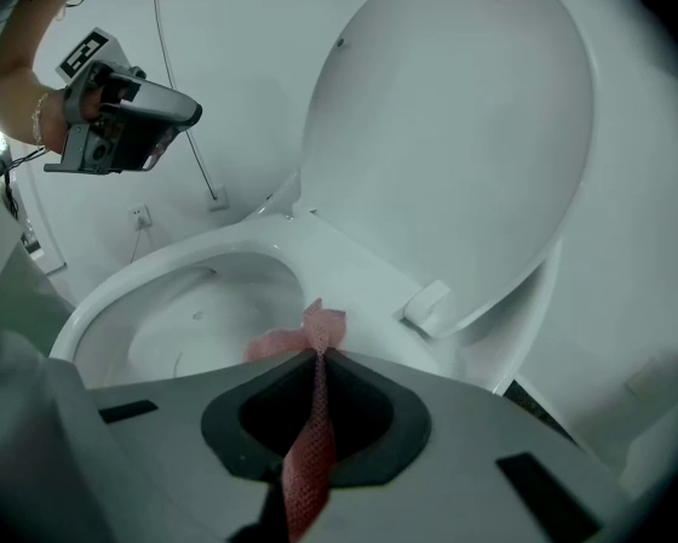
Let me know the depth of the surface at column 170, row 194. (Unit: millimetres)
525 mm
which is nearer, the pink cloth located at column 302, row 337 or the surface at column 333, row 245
The pink cloth located at column 302, row 337
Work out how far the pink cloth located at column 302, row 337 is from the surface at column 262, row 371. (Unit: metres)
0.043 m
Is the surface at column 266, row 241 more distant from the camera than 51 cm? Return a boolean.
False
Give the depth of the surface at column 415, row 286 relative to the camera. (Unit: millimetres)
153 mm
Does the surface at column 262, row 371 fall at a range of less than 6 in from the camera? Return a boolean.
True
